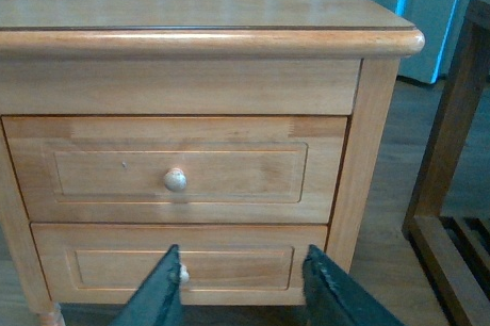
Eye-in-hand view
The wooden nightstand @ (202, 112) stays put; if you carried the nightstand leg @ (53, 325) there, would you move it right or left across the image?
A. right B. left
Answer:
A. right
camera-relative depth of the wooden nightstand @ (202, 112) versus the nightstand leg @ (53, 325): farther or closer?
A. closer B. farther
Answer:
A. closer
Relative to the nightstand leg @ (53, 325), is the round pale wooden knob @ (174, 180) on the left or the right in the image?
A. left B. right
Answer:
B. right
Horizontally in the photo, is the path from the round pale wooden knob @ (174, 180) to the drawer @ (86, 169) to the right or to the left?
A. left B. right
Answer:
A. left
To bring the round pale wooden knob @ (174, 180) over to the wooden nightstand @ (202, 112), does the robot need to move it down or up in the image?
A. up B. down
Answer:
A. up
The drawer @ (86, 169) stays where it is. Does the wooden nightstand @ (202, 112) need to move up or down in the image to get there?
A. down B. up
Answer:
A. down
